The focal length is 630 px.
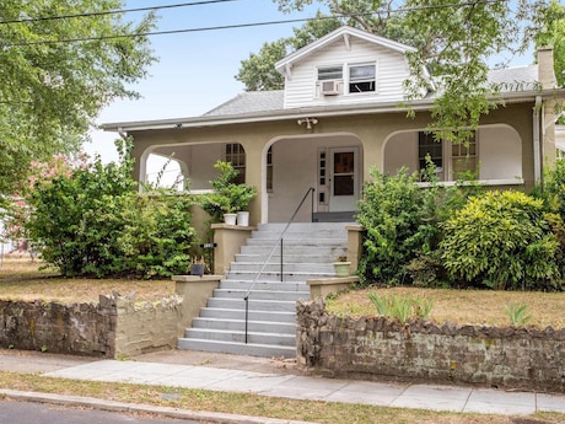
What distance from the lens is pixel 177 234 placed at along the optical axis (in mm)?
15049

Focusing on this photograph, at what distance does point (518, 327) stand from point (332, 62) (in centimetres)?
1274

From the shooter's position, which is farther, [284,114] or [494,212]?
[284,114]

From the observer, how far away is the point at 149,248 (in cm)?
1529

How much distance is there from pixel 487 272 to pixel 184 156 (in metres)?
11.2

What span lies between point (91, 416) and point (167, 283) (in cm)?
734

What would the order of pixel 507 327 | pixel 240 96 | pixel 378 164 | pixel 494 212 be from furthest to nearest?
pixel 240 96 → pixel 378 164 → pixel 494 212 → pixel 507 327

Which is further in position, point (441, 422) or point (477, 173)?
point (477, 173)

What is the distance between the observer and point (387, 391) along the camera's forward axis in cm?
786

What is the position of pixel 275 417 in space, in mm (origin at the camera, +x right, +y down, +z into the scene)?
(-70, 2156, 6588)

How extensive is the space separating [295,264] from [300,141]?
6.65 m

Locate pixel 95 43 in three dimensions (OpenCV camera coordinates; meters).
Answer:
(-4.99, -4.48, 16.71)

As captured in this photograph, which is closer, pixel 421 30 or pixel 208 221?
pixel 421 30

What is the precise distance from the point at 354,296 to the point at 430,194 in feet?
10.8

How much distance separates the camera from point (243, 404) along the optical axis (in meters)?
7.11

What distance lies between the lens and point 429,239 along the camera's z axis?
1309 centimetres

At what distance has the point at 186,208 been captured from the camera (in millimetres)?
15897

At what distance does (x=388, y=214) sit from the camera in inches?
524

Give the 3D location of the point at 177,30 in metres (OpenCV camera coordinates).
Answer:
(-2.03, -3.51, 12.09)

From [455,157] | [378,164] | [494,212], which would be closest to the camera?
[494,212]

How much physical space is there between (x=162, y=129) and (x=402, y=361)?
35.6 ft

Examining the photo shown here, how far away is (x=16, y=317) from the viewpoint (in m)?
10.7

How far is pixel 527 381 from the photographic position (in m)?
7.85
